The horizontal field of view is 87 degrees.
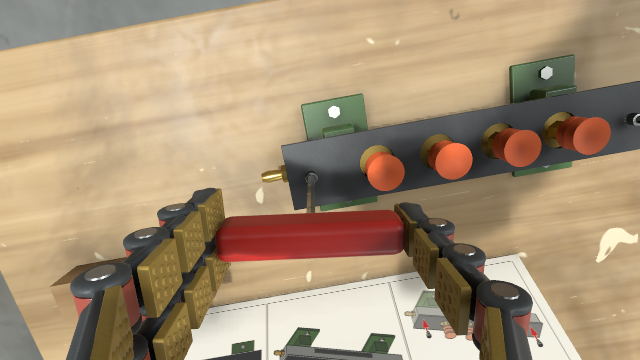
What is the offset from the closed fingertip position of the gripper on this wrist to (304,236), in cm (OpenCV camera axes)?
(-0.2, -0.1, -1.1)

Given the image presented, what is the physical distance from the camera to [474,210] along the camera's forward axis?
0.36 m

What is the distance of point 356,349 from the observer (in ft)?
1.06

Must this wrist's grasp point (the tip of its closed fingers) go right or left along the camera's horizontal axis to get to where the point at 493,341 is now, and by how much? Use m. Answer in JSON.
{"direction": "right", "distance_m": 0.048}

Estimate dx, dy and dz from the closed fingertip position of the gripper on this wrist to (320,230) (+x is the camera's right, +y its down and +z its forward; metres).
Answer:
(0.005, -0.004, -0.011)

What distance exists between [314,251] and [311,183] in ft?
0.31

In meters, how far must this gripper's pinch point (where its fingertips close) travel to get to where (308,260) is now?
0.21

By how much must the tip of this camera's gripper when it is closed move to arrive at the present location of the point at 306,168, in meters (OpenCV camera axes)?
(-0.006, -0.037, 0.110)

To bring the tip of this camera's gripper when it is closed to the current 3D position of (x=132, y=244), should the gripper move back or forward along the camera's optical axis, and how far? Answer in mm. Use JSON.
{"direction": "back", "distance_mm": 52}

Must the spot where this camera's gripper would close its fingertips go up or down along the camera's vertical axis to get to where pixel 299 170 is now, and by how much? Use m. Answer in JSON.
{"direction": "up", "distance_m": 0.035}

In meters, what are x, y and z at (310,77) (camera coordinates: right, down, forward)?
(-0.009, -0.096, 0.318)

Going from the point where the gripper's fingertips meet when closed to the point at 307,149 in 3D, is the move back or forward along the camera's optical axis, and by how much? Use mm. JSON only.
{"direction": "forward", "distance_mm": 105}

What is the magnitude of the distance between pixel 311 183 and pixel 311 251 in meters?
0.09

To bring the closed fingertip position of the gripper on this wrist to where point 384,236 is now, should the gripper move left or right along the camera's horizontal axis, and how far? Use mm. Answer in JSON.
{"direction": "right", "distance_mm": 34}

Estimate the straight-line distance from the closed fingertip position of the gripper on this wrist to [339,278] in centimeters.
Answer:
22.6

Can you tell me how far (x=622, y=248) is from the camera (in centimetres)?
37.6

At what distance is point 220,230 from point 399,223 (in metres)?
0.08

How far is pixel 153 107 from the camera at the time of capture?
321mm

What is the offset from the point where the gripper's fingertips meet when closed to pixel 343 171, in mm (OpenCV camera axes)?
(24, -34, 111)

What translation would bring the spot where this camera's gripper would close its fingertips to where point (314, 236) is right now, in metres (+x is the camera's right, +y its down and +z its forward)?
(0.002, -0.001, -0.011)
